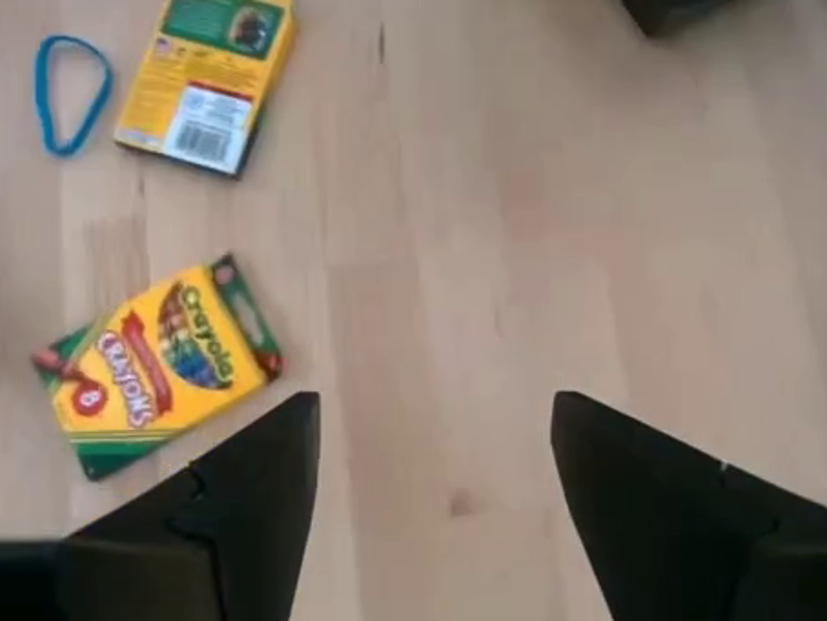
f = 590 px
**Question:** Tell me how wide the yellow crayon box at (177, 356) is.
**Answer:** Somewhere near 7.1 cm.

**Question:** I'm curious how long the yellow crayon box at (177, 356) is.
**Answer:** close to 10.9 cm

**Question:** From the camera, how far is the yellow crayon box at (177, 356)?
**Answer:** Approximately 29.2 cm.

